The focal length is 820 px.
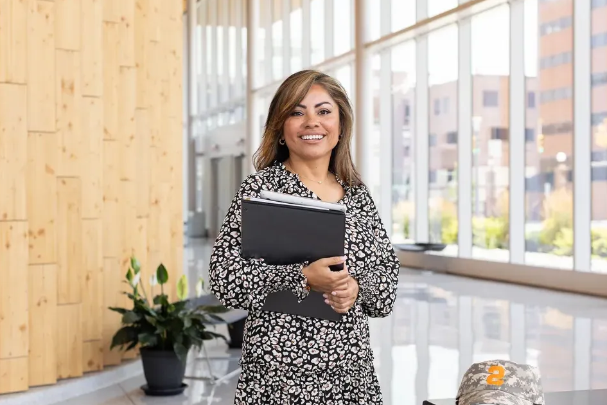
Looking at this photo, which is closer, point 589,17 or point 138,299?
point 138,299

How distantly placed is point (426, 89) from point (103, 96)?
11729mm

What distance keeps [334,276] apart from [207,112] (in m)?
29.9

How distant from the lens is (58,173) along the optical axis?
5911 mm

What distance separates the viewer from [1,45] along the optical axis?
538 centimetres

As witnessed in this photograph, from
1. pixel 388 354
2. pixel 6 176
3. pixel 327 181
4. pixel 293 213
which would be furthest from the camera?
pixel 388 354

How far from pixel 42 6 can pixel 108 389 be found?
2832 millimetres

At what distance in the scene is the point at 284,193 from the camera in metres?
2.48

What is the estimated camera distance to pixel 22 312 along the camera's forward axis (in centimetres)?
546

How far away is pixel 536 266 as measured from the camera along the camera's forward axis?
13649 mm

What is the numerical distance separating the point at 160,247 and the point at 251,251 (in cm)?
492

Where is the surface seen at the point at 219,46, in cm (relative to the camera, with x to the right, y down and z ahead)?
(-307, -573, 3021)

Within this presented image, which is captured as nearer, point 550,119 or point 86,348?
point 86,348

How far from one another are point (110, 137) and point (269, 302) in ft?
14.6

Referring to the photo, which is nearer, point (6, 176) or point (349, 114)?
point (349, 114)

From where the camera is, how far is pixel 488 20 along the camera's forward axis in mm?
15240

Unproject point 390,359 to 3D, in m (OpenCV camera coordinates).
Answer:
(0.77, 1.39, 7.25)

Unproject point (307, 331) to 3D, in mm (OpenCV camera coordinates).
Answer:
(13, 380, 2417)

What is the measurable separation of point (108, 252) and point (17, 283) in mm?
1121

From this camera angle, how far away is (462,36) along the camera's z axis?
15955 mm

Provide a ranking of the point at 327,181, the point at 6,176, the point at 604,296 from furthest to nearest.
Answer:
the point at 604,296, the point at 6,176, the point at 327,181

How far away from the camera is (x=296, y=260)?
232cm

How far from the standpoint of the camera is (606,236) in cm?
1245
